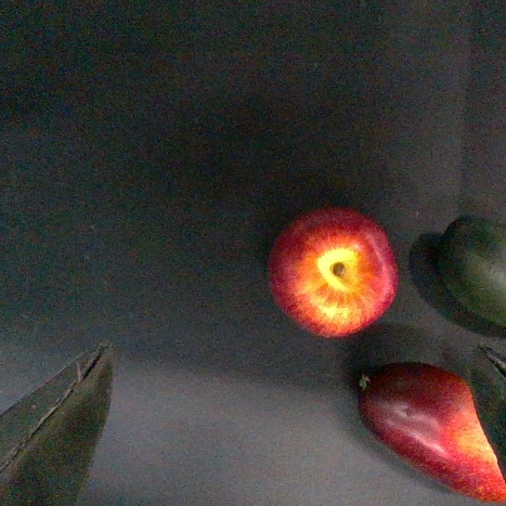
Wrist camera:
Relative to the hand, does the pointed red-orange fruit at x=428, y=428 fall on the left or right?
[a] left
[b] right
[b]
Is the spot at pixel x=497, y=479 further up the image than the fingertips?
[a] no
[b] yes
[a]
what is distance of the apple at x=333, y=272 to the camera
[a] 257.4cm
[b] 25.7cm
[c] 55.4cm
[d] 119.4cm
[b]
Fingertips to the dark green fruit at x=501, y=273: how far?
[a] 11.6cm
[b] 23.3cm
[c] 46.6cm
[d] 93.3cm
[b]
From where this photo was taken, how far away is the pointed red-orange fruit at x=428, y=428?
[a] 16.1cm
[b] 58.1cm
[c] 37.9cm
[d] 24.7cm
[d]
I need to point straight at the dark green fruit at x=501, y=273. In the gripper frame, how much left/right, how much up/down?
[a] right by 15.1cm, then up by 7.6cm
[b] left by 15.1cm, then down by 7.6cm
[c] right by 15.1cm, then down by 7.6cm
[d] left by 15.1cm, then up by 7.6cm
[c]
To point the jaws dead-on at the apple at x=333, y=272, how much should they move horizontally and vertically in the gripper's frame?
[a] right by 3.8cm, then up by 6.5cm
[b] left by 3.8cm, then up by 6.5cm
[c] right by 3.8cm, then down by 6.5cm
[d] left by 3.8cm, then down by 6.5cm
[c]
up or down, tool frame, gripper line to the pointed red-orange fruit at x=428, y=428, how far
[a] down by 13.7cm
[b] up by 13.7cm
[a]
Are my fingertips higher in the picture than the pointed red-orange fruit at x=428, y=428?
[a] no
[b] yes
[b]
